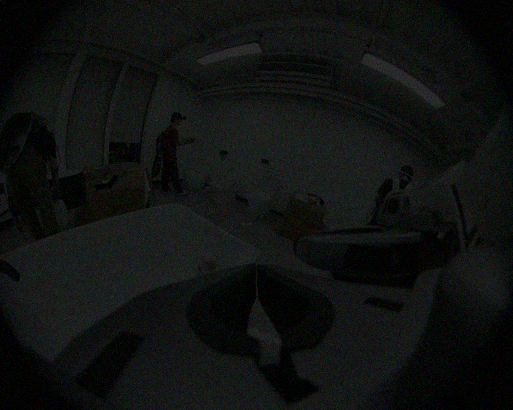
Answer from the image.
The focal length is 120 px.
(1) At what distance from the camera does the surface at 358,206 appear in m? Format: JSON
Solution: {"estimate_m": 2.07}
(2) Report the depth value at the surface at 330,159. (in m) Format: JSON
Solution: {"estimate_m": 2.11}
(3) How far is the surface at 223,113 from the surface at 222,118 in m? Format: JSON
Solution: {"estimate_m": 0.16}
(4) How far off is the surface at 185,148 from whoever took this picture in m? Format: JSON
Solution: {"estimate_m": 3.02}
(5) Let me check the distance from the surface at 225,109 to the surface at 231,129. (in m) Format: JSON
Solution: {"estimate_m": 0.66}
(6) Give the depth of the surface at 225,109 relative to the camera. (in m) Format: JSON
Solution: {"estimate_m": 2.70}
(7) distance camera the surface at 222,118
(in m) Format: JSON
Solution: {"estimate_m": 2.80}
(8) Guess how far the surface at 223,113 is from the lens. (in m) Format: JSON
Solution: {"estimate_m": 2.75}
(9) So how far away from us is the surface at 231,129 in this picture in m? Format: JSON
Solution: {"estimate_m": 2.78}
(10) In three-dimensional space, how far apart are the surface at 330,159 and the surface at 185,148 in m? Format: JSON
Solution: {"estimate_m": 3.69}
